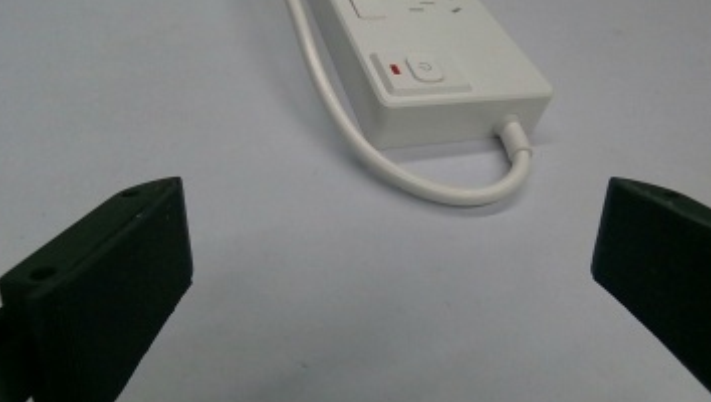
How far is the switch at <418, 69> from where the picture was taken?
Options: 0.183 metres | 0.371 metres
0.183 metres
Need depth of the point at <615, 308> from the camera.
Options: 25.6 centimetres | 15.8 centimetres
15.8 centimetres
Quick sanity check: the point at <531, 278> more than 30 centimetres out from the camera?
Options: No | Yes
No
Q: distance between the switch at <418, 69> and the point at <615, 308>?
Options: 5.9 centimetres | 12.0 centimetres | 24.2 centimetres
12.0 centimetres
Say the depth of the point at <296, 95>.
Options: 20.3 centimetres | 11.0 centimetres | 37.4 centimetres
20.3 centimetres
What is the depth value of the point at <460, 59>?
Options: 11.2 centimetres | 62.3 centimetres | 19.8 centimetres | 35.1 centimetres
19.8 centimetres
